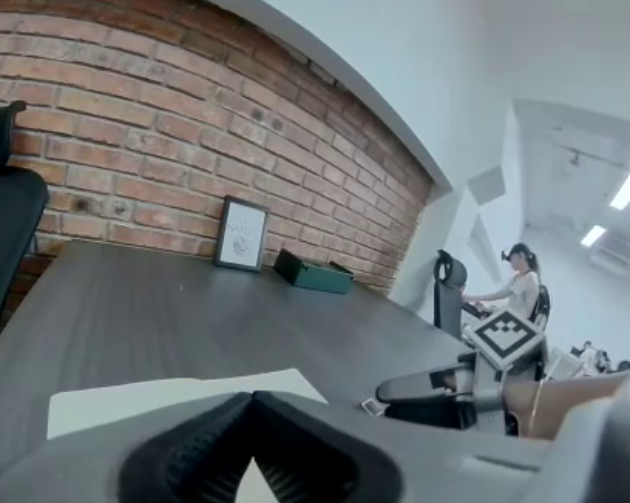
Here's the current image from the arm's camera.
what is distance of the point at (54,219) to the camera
about 33.5 cm

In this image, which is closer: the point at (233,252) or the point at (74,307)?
the point at (74,307)

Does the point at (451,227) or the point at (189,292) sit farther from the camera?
the point at (451,227)

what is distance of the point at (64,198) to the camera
about 34.2 cm

